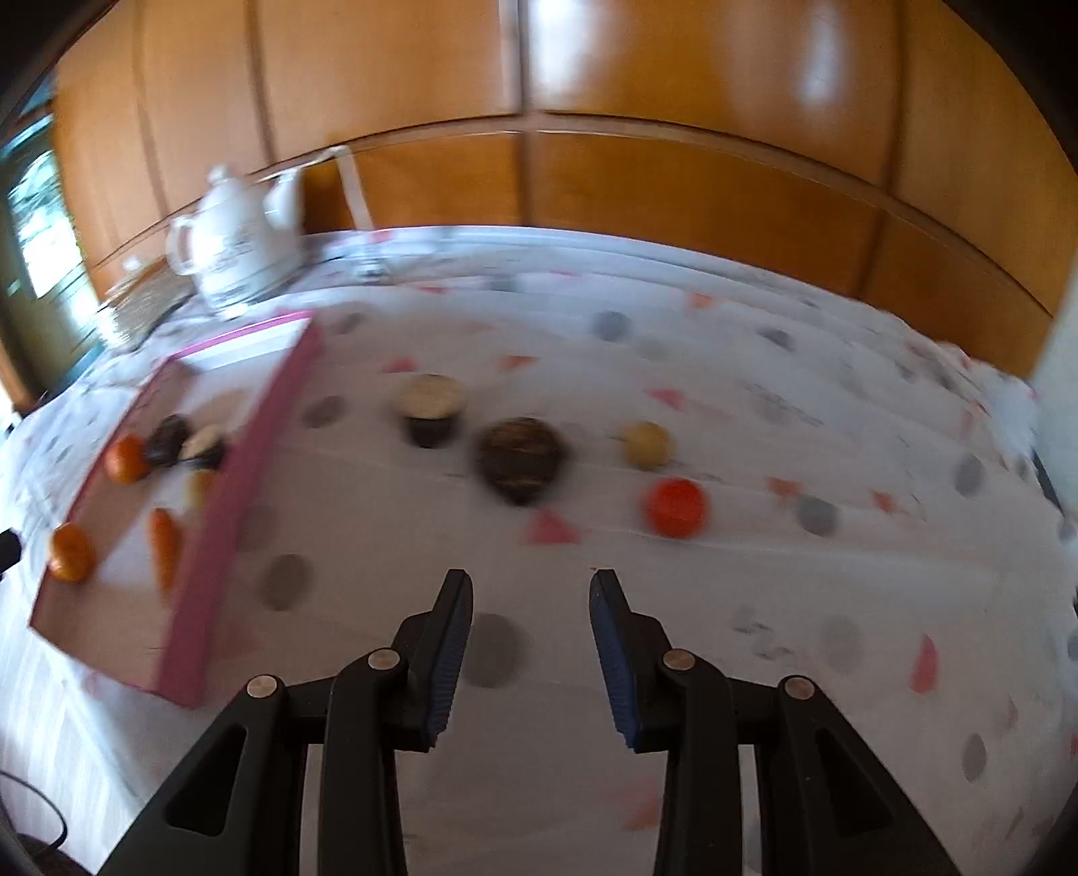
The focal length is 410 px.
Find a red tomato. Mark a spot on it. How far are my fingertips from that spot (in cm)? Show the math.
Where the fingertips would meet: at (533, 583), depth ≈ 12.9 cm
Red tomato: at (675, 506), depth ≈ 17.8 cm
Forward = object depth - fingertip depth = 17.8 - 12.9 = 4.9 cm
Right of the fingertips ≈ 6.4 cm
Down from the fingertips ≈ -2.0 cm
Distance = √(forward² + right² + down²) = √(4.9² + 6.4² + (-2.0)²) = 8.3 cm
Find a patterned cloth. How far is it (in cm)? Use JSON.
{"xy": [881, 552], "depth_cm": 17.0}
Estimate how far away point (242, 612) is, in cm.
15.4
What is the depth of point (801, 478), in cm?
20.9
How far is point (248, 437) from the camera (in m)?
0.196
